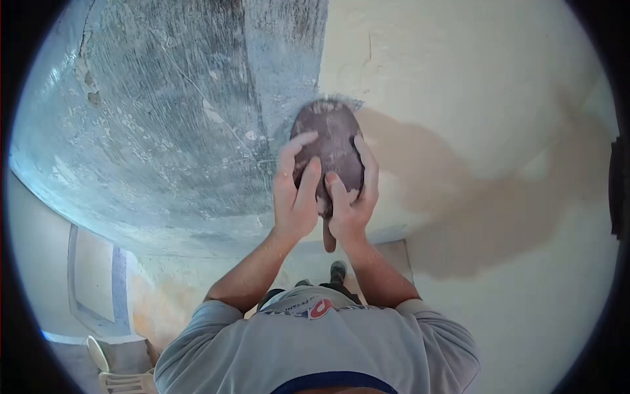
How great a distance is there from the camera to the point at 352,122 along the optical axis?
261 millimetres

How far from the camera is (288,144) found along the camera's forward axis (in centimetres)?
24.7

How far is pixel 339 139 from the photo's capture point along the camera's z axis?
265 millimetres

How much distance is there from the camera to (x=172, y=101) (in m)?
0.200

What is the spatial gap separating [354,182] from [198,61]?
0.258 m

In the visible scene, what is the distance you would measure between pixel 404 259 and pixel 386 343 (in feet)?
5.038

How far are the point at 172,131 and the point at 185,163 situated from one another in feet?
0.306

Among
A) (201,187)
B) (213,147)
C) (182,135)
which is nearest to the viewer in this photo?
(182,135)

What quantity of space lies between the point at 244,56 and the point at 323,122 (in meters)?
0.133

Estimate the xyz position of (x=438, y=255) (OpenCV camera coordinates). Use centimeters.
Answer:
(88.2, 48.7, 121.4)

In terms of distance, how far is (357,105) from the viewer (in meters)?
0.266

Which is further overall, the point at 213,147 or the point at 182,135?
the point at 213,147

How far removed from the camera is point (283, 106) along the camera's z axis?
25.4 cm

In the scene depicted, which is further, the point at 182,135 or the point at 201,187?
the point at 201,187

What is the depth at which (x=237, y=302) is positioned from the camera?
312 mm

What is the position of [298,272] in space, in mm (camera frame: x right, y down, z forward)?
(-129, 584, 1311)

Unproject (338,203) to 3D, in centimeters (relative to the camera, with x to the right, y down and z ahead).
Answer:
(2.8, 2.1, 26.9)

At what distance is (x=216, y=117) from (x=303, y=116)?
0.125m

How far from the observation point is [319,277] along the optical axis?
1.347 m

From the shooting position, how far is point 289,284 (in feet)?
4.319

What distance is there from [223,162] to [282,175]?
165 millimetres

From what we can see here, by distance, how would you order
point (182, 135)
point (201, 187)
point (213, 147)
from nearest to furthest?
point (182, 135)
point (213, 147)
point (201, 187)
